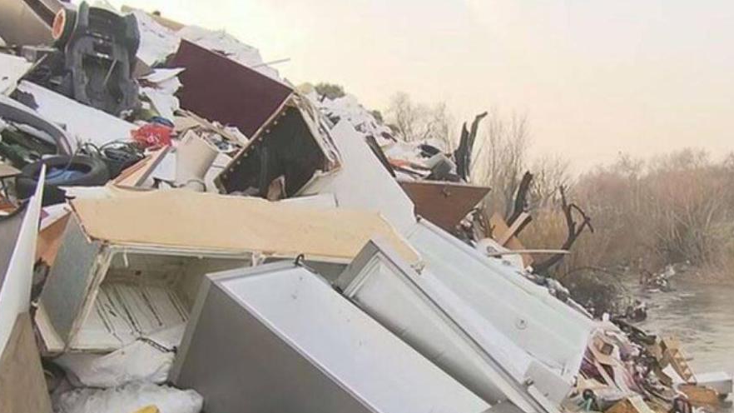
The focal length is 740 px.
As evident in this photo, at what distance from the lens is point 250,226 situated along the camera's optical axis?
1971 millimetres

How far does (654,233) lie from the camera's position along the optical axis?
13408mm

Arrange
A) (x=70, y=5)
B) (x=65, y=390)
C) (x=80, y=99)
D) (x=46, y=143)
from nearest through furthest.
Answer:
(x=65, y=390) < (x=46, y=143) < (x=80, y=99) < (x=70, y=5)

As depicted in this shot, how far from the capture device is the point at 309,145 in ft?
9.17

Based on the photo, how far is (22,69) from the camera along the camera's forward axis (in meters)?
3.63

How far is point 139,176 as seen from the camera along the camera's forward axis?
2534mm

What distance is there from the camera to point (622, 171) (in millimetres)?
15966

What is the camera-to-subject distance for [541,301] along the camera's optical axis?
8.32 ft

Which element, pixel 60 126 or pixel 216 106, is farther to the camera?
pixel 216 106

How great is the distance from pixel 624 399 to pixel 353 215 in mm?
1124

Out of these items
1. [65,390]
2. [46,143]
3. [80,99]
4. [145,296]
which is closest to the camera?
[65,390]

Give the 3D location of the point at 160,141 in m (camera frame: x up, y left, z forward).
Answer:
(0.30, 0.95, 3.35)

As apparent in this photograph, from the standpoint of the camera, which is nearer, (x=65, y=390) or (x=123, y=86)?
(x=65, y=390)

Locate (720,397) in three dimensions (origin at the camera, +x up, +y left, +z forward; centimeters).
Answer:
(-138, -256, 540)

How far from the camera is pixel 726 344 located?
27.3 ft

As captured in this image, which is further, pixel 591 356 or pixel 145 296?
pixel 591 356

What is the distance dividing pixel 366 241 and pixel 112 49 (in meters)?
2.20

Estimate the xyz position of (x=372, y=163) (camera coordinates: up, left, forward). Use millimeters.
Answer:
(167, -21, 2855)

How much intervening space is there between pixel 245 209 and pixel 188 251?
34 cm

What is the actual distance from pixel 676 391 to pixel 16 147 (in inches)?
138

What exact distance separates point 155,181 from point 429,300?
128 cm

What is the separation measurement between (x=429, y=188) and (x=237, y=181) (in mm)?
1200

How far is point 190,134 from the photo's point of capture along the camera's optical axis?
2.91 metres
